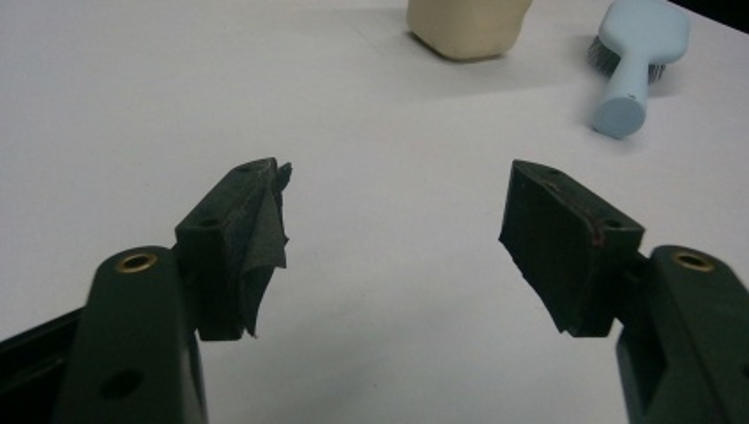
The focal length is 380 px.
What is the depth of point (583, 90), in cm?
31.8
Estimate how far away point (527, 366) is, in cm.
13.9
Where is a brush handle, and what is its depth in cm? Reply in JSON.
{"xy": [620, 110], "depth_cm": 25.4}
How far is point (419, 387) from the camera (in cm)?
12.9
